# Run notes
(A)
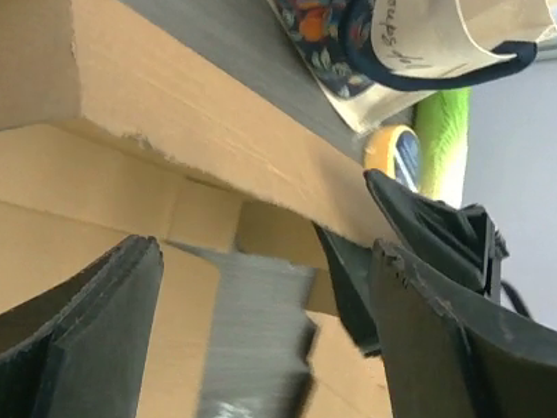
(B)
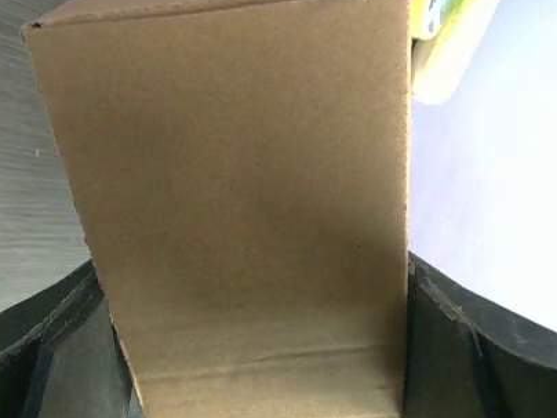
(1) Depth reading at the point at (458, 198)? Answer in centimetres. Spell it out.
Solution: eighty-four centimetres
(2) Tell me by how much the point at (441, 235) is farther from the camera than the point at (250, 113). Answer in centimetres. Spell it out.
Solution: seventy-six centimetres
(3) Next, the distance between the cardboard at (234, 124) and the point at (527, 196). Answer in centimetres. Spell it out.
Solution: eighty centimetres
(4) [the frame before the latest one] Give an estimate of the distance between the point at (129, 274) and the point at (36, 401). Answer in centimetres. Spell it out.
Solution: five centimetres
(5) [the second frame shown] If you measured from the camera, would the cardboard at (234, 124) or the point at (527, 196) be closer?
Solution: the cardboard at (234, 124)
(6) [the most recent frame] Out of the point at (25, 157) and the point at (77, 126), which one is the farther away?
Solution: the point at (25, 157)
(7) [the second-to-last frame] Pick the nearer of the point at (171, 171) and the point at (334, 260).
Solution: the point at (334, 260)
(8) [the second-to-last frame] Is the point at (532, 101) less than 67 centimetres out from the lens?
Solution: nope
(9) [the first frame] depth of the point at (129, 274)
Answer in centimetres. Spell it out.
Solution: twelve centimetres
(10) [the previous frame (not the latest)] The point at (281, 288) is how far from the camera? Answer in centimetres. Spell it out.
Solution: sixty centimetres
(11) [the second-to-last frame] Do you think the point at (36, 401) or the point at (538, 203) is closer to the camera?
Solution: the point at (36, 401)
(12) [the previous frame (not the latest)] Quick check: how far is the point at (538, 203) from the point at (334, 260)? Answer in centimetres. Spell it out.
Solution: sixty-nine centimetres
